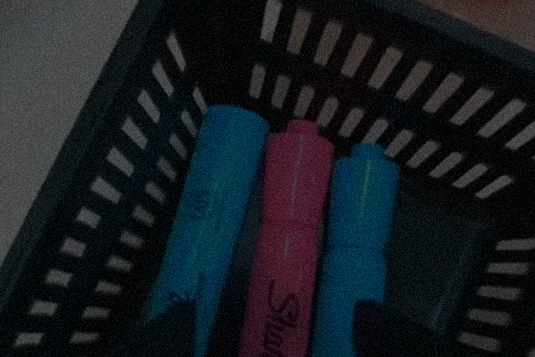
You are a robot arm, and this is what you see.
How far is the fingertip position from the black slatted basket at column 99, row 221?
0.047 metres
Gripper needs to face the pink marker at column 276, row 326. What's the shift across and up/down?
left 0.000 metres; down 0.002 metres
